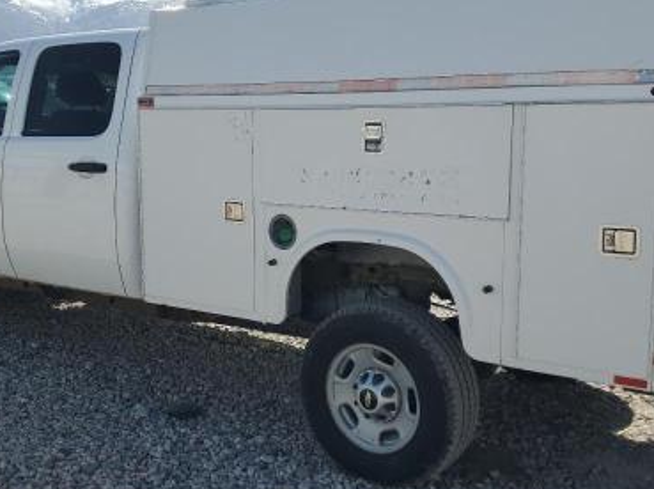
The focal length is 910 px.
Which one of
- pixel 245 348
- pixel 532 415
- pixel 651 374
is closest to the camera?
pixel 651 374

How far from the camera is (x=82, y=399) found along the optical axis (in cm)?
536

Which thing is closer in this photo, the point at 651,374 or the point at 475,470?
the point at 651,374

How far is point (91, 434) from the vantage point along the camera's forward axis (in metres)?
4.81

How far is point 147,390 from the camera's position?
18.3ft

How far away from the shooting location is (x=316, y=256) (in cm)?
467

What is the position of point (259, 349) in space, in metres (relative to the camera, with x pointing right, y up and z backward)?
(-0.48, -0.75, -6.45)

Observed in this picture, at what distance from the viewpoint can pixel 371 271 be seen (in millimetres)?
4647

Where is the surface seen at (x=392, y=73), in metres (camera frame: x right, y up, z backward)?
(0.30, 0.77, -4.09)

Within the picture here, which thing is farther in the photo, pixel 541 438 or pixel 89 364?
pixel 89 364

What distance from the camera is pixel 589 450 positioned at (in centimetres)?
477

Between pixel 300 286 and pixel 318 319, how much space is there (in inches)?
8.4

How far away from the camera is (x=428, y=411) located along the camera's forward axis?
13.3 feet

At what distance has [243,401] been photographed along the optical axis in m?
5.43

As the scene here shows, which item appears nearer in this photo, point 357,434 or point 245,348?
point 357,434

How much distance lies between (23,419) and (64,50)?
2269 millimetres

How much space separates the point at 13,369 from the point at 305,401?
2388 mm

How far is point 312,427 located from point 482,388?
1.59 meters

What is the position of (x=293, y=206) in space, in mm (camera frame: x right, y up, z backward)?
(-166, 187, -4441)

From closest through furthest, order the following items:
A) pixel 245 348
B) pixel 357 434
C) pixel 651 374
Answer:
pixel 651 374 < pixel 357 434 < pixel 245 348

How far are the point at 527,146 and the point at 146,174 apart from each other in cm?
222

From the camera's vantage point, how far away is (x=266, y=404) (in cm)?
537

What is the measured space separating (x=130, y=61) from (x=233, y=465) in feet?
7.76
